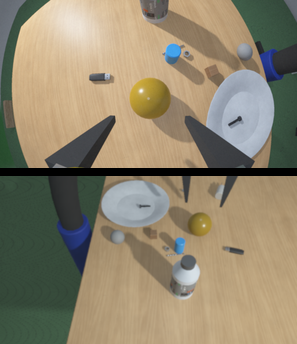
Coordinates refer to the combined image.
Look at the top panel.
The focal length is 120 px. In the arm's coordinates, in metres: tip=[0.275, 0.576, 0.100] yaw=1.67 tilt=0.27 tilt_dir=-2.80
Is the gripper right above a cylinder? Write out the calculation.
Cylinder: at (172, 53)
Going straight down, the gripper lands at: (151, 116)
Offset right in the image ≈ 0.034 m
Offset up in the image ≈ 0.097 m
Image right, in the arm's axes = (cos(yaw), sin(yaw)) = (cos(1.67), sin(1.67)) = (-0.099, 0.995)
Image up, in the arm's axes = (-sin(yaw), cos(yaw)) = (-0.995, -0.099)
Move = offset right · image right + offset up · image up = 0.034 · (-0.099, 0.995) + 0.097 · (-0.995, -0.099) = (-0.100, 0.024) m
Target = tip + move = (0.275, 0.576) + (-0.100, 0.024) = (0.175, 0.600) m
Length of the move = √((-0.100)² + 0.024²) = 0.103 m
Lined up (within 0.02 m)? 0.103 ≥ 0.02, so no
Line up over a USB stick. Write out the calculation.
USB stick: at (99, 77)
Going straight down, the gripper lands at: (151, 116)
Offset right in the image ≈ -0.108 m
Offset up in the image ≈ 0.065 m
Image right, in the arm's axes = (cos(yaw), sin(yaw)) = (cos(1.67), sin(1.67)) = (-0.099, 0.995)
Image up, in the arm's axes = (-sin(yaw), cos(yaw)) = (-0.995, -0.099)
Move = offset right · image right + offset up · image up = -0.108 · (-0.099, 0.995) + 0.065 · (-0.995, -0.099) = (-0.054, -0.114) m
Target = tip + move = (0.275, 0.576) + (-0.054, -0.114) = (0.221, 0.462) m
Length of the move = √((-0.054)² + (-0.114)²) = 0.126 m
Lined up to begin with (within 0.02 m)? 0.126 ≥ 0.02, so no
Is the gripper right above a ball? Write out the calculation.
Ball: at (150, 98)
Going straight down, the gripper lands at: (151, 116)
Offset right in the image ≈ -0.002 m
Offset up in the image ≈ 0.025 m
Image right, in the arm's axes = (cos(yaw), sin(yaw)) = (cos(1.67), sin(1.67)) = (-0.099, 0.995)
Image up, in the arm's axes = (-sin(yaw), cos(yaw)) = (-0.995, -0.099)
Move = offset right · image right + offset up · image up = -0.002 · (-0.099, 0.995) + 0.025 · (-0.995, -0.099) = (-0.025, -0.004) m
Target = tip + move = (0.275, 0.576) + (-0.025, -0.004) = (0.250, 0.572) m
Length of the move = √((-0.025)² + (-0.004)²) = 0.025 m
Lined up (within 0.02 m)? 0.025 ≥ 0.02, so no
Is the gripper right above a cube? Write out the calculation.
Cube: at (211, 71)
Going straight down, the gripper lands at: (151, 116)
Offset right in the image ≈ 0.111 m
Offset up in the image ≈ 0.073 m
Image right, in the arm's axes = (cos(yaw), sin(yaw)) = (cos(1.67), sin(1.67)) = (-0.099, 0.995)
Image up, in the arm's axes = (-sin(yaw), cos(yaw)) = (-0.995, -0.099)
Move = offset right · image right + offset up · image up = 0.111 · (-0.099, 0.995) + 0.073 · (-0.995, -0.099) = (-0.084, 0.103) m
Target = tip + move = (0.275, 0.576) + (-0.084, 0.103) = (0.191, 0.679) m
Length of the move = √((-0.084)² + 0.103²) = 0.133 m
Lined up (within 0.02 m)? 0.133 ≥ 0.02, so no
